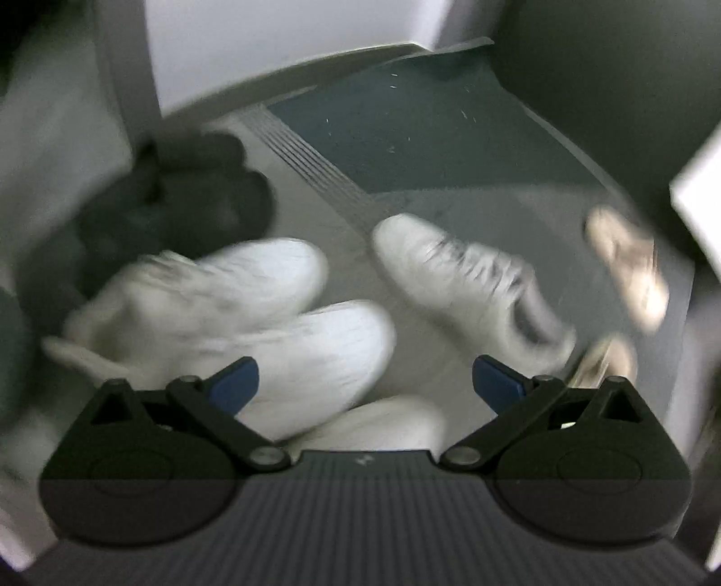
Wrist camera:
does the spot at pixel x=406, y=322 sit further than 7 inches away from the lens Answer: Yes
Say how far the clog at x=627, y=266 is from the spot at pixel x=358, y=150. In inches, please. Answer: About 21.9 inches
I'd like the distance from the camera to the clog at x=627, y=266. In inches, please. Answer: About 19.9 inches
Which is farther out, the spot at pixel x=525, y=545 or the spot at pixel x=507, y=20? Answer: The spot at pixel x=507, y=20
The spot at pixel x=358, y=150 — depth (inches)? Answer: About 22.2 inches
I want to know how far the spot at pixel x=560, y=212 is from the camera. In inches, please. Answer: About 23.4 inches
